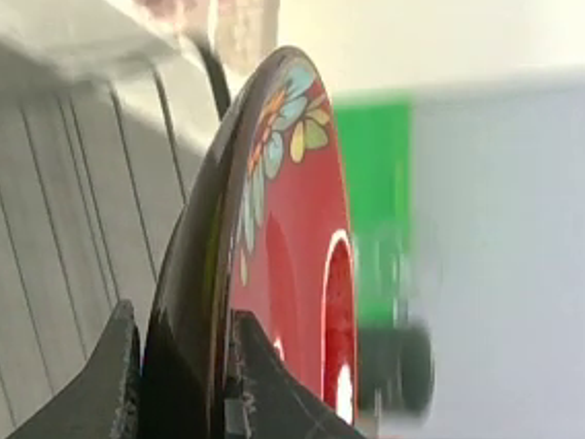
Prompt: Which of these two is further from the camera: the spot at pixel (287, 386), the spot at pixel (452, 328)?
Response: the spot at pixel (452, 328)

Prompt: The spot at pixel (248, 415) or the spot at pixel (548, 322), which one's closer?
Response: the spot at pixel (248, 415)

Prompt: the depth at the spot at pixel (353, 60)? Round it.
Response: around 59 cm

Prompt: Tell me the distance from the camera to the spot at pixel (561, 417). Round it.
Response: around 86 cm

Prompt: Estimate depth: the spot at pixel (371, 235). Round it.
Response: around 80 cm

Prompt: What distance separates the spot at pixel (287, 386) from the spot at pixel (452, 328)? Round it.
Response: around 85 cm

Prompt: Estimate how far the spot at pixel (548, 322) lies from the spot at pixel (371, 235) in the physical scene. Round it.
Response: around 23 cm

